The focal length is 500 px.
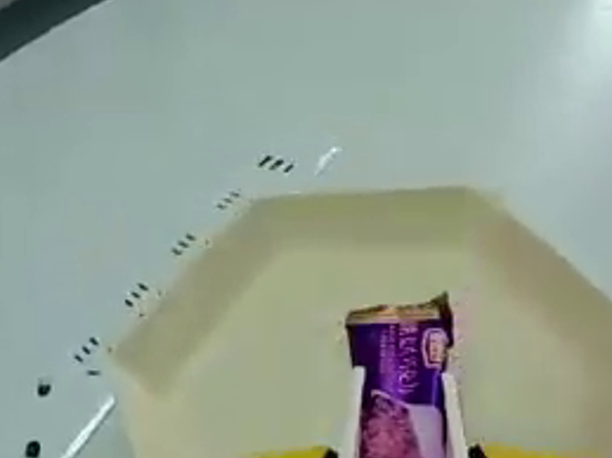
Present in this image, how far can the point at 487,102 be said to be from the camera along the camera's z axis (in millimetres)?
353

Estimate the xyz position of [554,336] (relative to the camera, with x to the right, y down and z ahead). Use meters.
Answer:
(0.107, 0.048, 0.194)

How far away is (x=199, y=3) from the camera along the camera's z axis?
2.050 feet

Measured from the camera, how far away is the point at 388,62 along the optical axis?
41.7 centimetres

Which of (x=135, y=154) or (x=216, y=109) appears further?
(x=216, y=109)

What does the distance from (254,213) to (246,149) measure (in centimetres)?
10.9

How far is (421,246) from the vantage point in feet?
0.795

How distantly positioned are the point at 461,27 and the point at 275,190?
0.301 m

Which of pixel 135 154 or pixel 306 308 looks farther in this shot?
pixel 135 154

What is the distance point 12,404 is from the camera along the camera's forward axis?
21.8 cm

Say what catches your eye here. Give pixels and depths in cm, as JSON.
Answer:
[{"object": "purple snack packet", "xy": [400, 414], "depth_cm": 12.9}, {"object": "cream hexagonal container", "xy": [565, 312], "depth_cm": 19.2}]

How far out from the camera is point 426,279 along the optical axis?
0.232 metres

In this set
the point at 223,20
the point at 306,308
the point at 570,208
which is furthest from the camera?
the point at 223,20

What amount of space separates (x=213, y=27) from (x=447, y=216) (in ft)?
1.375

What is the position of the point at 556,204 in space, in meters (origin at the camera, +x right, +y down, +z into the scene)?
(0.146, -0.015, 0.266)

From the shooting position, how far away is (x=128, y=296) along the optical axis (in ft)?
0.851

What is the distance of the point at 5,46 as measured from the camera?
6.187 feet

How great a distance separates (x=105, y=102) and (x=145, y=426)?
1.148 ft
